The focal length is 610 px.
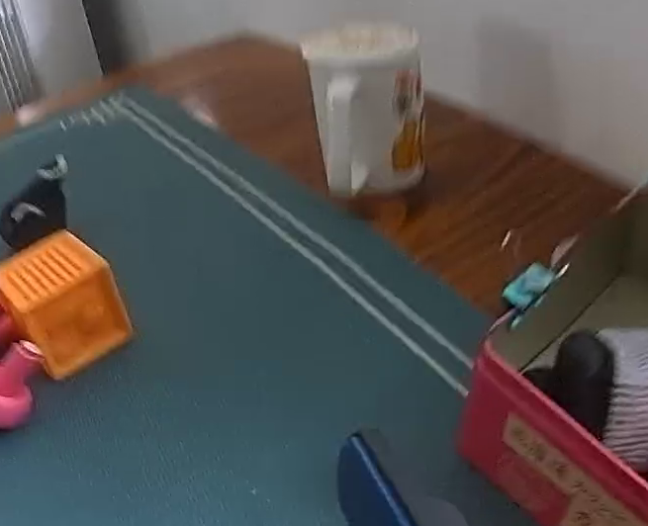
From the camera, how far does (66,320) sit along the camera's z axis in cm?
29.4

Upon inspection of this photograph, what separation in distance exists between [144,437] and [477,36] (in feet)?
1.360

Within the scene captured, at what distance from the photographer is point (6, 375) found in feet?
0.880

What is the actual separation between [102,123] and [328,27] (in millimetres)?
285

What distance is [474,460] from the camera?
0.242 m

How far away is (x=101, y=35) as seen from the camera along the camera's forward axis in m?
1.470

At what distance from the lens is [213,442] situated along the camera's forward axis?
0.265 m

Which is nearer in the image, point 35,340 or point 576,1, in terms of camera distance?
point 35,340

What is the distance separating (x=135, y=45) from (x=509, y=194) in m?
1.213

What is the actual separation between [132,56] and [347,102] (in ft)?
4.013

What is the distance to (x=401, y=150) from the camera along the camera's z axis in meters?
0.417

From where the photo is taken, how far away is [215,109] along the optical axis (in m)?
0.606

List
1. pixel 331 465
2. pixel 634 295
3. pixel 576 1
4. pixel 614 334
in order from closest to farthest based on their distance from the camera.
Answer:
pixel 614 334
pixel 331 465
pixel 634 295
pixel 576 1

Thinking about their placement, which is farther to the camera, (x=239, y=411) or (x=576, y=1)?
(x=576, y=1)

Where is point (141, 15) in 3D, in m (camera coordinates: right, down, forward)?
(-0.379, -0.559, 1.239)

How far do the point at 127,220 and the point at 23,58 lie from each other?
1.013m

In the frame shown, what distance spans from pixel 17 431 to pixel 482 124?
0.431 metres

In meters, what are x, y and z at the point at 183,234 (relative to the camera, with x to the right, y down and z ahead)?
(-0.096, -0.019, 0.410)

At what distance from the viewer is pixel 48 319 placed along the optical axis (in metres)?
0.286

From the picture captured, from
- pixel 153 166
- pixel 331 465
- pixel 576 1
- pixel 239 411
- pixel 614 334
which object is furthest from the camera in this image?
pixel 153 166

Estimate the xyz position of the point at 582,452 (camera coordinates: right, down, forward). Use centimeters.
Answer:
(9.0, 6.0, 18.4)

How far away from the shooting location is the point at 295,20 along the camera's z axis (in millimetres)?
733

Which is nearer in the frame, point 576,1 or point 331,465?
point 331,465
